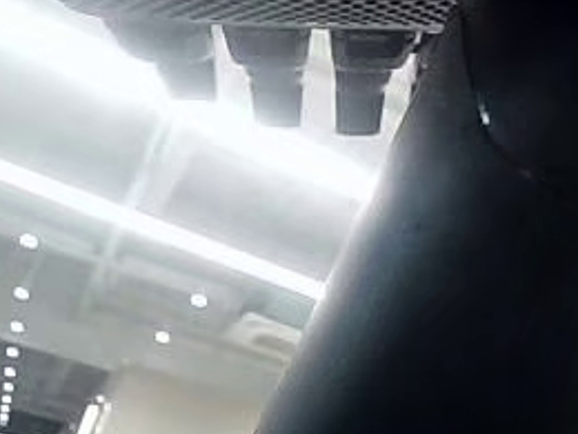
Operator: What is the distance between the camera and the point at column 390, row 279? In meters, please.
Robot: Close to 0.050 m.
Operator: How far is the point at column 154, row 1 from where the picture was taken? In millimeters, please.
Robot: Looks like 88 mm.
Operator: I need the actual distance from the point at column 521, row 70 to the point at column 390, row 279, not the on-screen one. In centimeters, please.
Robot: Straight line: 1.8 cm.
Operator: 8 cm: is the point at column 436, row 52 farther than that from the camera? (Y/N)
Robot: N.
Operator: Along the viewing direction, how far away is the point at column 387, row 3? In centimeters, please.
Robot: The camera is 8.6 cm from the point at column 387, row 3.
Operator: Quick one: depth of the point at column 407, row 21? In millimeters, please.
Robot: I'd estimate 92 mm.
